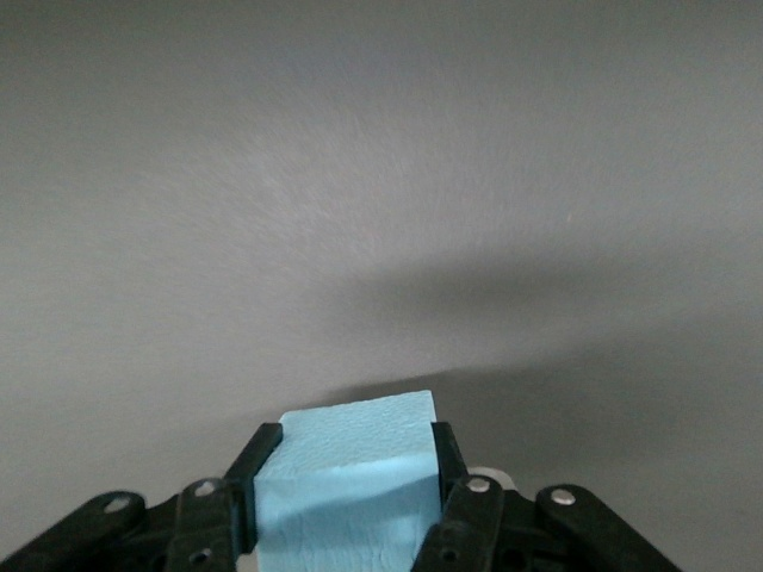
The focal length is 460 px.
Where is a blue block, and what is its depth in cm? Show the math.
Pixel: (348, 489)
Opposite edges: (256, 487), (438, 480)
Apparent span = √((438 - 256)² + (487 - 480)²) = 182 px
Real span ≈ 5.1 cm
Depth = focal length × real span / apparent span = 460 × 5.1 / 182 = 12.9 cm
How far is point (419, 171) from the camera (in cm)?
20.7
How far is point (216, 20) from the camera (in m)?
0.203
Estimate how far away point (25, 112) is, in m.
0.211
